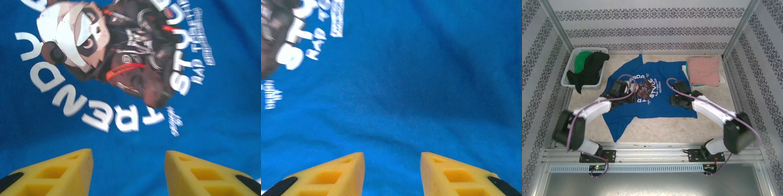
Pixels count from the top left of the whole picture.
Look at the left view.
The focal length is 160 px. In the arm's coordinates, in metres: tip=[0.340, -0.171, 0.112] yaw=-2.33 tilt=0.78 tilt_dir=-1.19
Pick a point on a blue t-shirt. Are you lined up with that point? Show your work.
Blue t-shirt: at (228, 101)
Where the gripper would land if it went straight down: (99, 149)
Gap right in the image ≈ 0.193 m
Gap up in the image ≈ 0.066 m
Image right, in the arm's axes = (cos(yaw), sin(yaw)) = (cos(-2.33), sin(-2.33)) = (-0.688, -0.725)
Image up, in the arm's axes = (-sin(yaw), cos(yaw)) = (0.725, -0.688)
Move = gap right * image right + gap up * image up = 0.193 * (-0.688, -0.725) + 0.066 * (0.725, -0.688) = (-0.085, -0.185) m
New position = tip + move = (0.340, -0.171) + (-0.085, -0.185) = (0.255, -0.356) m
Distance to move = sqrt((-0.085)^2 + (-0.185)^2) = 0.204 m
Lined up (within 0.02 m)? 0.204 >= 0.02, so no
